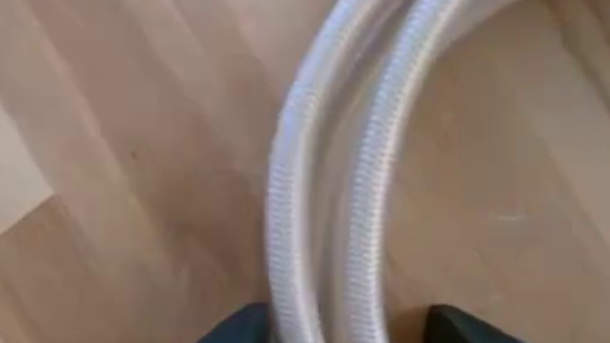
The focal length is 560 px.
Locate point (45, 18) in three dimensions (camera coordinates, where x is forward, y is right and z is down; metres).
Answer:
(0.121, -0.054, -0.032)

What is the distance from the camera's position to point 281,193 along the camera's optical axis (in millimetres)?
90

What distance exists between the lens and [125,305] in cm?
12.0

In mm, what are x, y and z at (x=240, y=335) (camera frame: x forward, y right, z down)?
(86, -10, 26)

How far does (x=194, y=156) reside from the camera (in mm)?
117

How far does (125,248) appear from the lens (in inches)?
4.72

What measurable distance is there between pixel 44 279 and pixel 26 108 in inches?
1.48

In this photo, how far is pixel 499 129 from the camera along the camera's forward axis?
0.108 m

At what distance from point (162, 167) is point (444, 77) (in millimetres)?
60

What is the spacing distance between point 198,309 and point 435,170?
57 mm

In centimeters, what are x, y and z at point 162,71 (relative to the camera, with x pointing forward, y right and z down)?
(11.8, -2.9, -2.0)

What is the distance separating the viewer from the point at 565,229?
0.107 metres

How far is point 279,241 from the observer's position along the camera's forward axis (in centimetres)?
9.0

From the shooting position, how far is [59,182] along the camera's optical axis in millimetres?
122

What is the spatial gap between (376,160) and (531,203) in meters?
0.040

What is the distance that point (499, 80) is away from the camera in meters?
0.108

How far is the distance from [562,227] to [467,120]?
2.8 centimetres

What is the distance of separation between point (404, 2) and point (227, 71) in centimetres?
3.9
